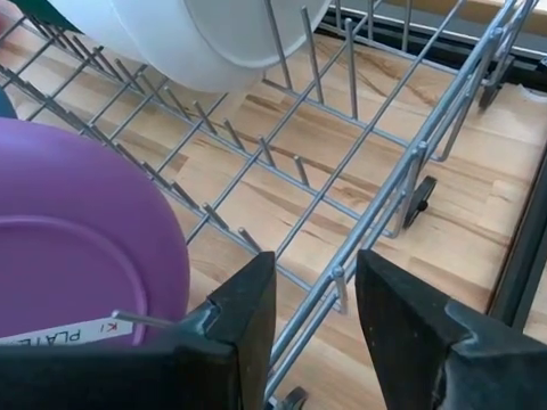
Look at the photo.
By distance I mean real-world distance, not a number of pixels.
Euclidean pixel (439,264)–pixel (88,255)	23 cm
nearest to cam (pixel (439,264)|pixel (215,65))	pixel (215,65)
pixel (527,232) range from camera	26 cm
pixel (81,106) distance from lens	42 cm
measured distance pixel (81,106) to pixel (215,65)	26 cm
farther one between pixel (328,355) and pixel (88,255)	pixel (328,355)
